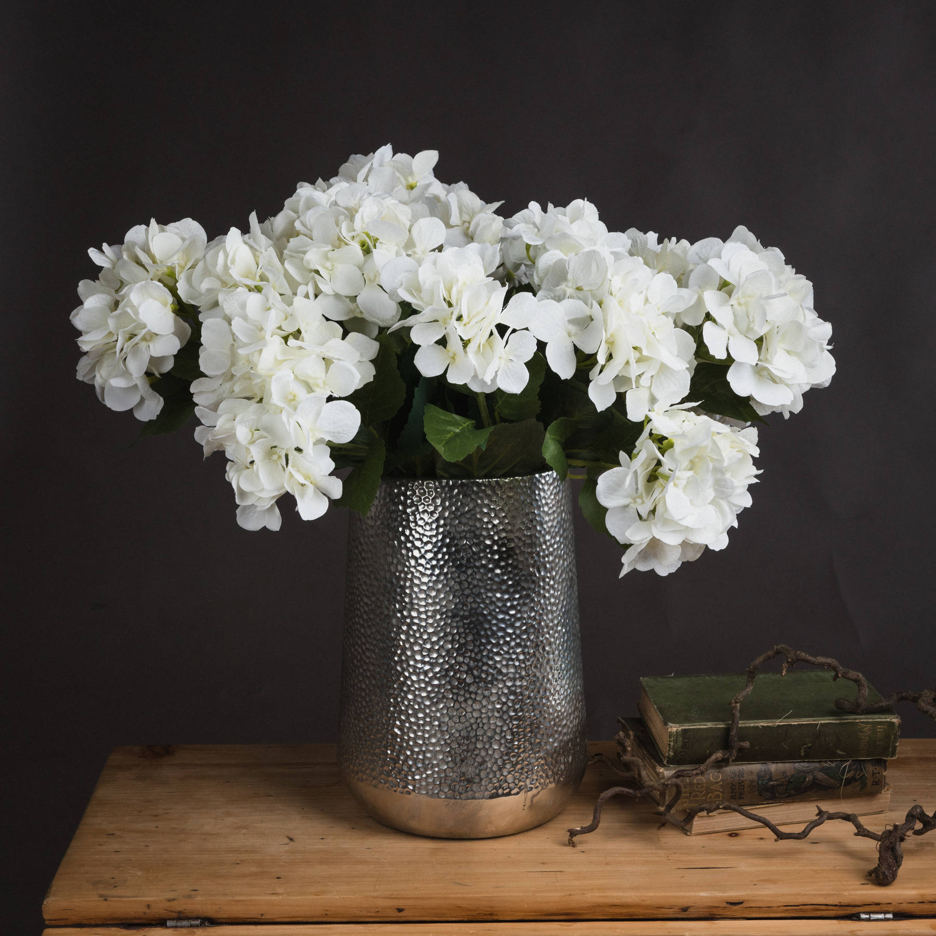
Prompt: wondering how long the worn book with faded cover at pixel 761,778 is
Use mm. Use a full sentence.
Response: Measured end to end, the worn book with faded cover at pixel 761,778 is approximately 222 mm.

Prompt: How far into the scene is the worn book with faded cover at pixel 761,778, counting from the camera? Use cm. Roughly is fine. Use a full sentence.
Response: The camera sees the worn book with faded cover at pixel 761,778 at a depth of 155 cm.

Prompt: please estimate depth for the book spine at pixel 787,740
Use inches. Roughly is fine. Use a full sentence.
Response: In this image, the depth of the book spine at pixel 787,740 is roughly 61 in.

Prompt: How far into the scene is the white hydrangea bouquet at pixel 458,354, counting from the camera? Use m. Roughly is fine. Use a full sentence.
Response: The white hydrangea bouquet at pixel 458,354 sits 1.33 m from the camera.

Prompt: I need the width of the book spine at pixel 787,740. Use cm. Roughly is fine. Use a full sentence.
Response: A grasp on the book spine at pixel 787,740 requires a jaw opening of about 3 cm.

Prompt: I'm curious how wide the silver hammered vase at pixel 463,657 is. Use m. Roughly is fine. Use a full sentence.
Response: For the silver hammered vase at pixel 463,657, the width is 0.20 m.

